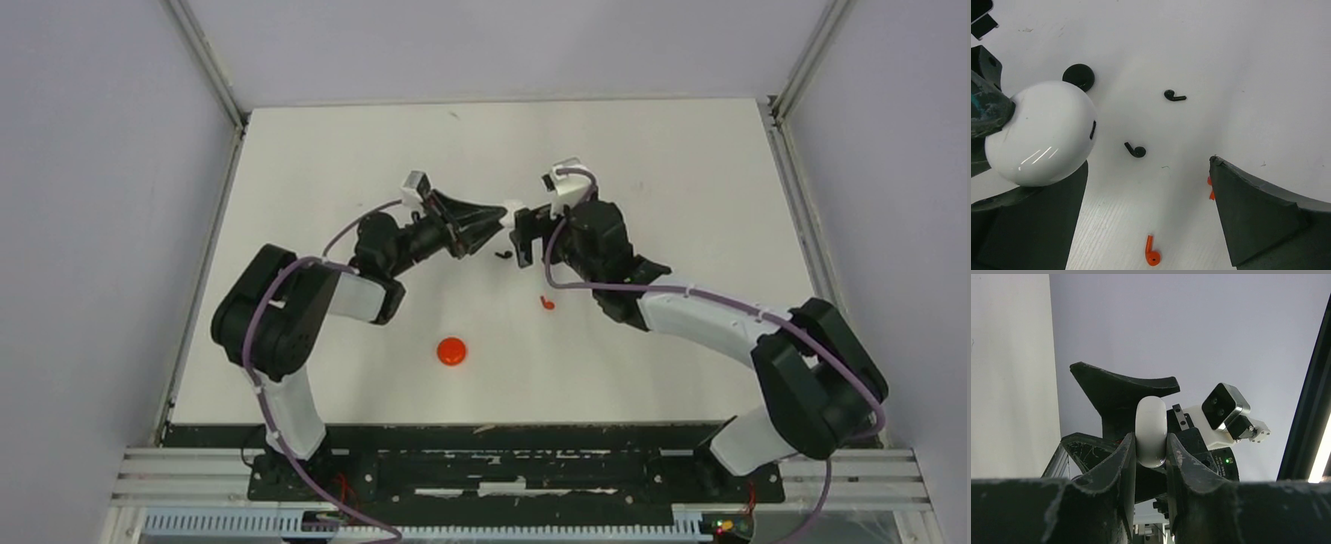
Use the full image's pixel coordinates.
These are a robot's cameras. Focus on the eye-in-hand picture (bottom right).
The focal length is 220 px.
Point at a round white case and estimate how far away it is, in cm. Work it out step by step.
Position in the image: (1151, 429)
Edge pixels: (1151, 396), (1151, 467)
Apparent size = 467 - 396 = 71 px
Real size ≈ 4.7 cm
Distance = focal length · real size / apparent size = 220 · 4.7 / 71 = 14.6 cm
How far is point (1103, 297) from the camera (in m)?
0.655
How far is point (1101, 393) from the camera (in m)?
0.235
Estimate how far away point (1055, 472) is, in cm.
63.7
